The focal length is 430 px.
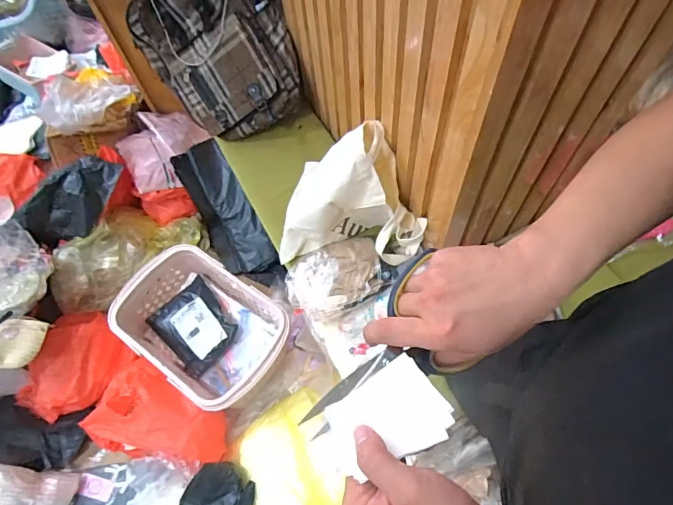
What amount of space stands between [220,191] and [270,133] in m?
0.32

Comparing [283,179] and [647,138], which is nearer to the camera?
[647,138]

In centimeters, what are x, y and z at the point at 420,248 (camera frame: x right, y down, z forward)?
(18.4, -0.7, 93.3)

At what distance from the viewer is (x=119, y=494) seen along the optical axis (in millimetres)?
1096

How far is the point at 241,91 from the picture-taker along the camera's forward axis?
109.5 centimetres

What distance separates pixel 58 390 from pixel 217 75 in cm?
90.1

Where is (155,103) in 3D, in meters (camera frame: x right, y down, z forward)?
(-0.601, -0.495, 1.449)

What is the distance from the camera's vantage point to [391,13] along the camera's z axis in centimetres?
68.2

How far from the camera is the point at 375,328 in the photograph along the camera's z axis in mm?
345

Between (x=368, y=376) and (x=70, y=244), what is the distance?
115.8 cm

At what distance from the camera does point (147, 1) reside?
1040mm

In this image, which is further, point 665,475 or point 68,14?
point 68,14

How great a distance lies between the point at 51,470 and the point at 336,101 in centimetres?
116.4

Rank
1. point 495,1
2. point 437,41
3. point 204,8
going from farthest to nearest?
point 204,8, point 437,41, point 495,1

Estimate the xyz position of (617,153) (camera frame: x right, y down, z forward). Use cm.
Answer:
(23.6, -8.3, 35.9)

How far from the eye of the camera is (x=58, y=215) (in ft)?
3.99

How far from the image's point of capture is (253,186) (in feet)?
3.73

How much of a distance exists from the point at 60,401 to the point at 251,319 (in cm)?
51.3

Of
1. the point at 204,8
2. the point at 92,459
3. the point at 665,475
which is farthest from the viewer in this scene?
the point at 92,459

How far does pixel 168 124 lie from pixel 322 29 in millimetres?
742

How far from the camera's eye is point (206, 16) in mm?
1056

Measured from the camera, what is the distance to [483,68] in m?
0.53

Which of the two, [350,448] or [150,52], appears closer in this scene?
[350,448]
